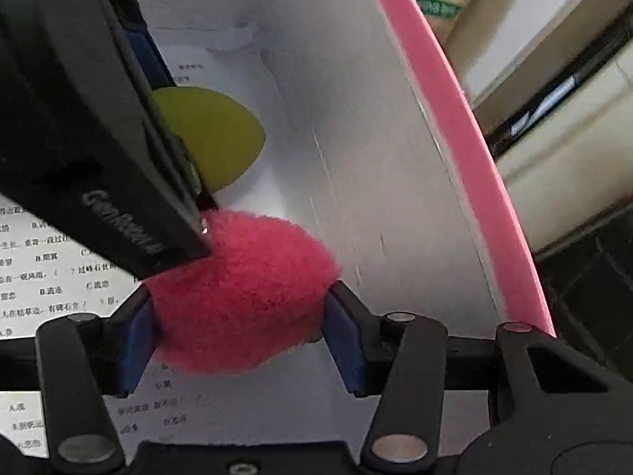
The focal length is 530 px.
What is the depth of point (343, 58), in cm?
17.4
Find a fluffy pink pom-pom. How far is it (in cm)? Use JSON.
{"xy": [227, 311], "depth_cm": 13.0}
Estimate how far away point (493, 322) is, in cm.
11.9
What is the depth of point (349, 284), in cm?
17.7
